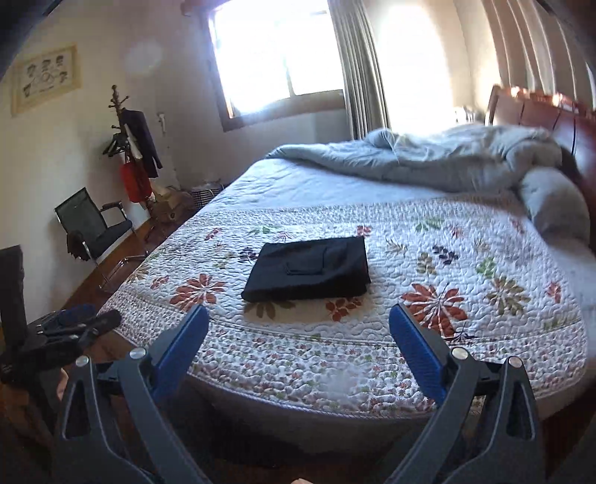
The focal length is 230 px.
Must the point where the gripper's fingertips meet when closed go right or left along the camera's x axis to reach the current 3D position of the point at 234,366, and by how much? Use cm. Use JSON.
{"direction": "left", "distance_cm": 13.5}

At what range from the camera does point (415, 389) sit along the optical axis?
0.29m

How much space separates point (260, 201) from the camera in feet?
3.82

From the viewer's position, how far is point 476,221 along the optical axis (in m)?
0.62

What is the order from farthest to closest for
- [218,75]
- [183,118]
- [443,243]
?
[183,118]
[218,75]
[443,243]

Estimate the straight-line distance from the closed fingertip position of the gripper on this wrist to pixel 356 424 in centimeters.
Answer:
33.7

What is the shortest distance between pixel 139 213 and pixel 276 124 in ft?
5.99

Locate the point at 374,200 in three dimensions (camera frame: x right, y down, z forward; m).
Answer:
(0.322, -0.186, 0.925)

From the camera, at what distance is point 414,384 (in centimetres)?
30.6

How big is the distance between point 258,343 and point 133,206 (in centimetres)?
245.5

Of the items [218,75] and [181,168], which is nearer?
[218,75]

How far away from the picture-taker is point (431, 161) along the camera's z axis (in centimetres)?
85.4

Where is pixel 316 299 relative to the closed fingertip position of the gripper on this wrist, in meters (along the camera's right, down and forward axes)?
(0.039, 0.094, 0.399)

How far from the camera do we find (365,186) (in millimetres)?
1082

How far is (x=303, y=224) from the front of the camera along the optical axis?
0.87m

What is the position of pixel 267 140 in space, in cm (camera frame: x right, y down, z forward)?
(-33.6, -110.4, 224.8)

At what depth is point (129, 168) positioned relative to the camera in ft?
5.67

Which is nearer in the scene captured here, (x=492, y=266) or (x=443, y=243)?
(x=492, y=266)

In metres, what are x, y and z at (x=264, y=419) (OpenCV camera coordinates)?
(-0.072, 0.365, 0.368)

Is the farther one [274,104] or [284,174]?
[274,104]

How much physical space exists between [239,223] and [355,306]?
2.128 feet

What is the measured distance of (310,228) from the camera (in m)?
0.83

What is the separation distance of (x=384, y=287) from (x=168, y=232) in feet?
7.75

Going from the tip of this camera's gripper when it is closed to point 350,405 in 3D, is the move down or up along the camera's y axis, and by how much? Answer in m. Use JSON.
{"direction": "down", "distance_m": 0.237}

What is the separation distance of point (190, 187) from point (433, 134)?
9.162 ft

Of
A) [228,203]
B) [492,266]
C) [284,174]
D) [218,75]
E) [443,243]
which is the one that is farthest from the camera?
[218,75]

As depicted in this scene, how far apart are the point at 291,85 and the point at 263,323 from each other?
2293mm
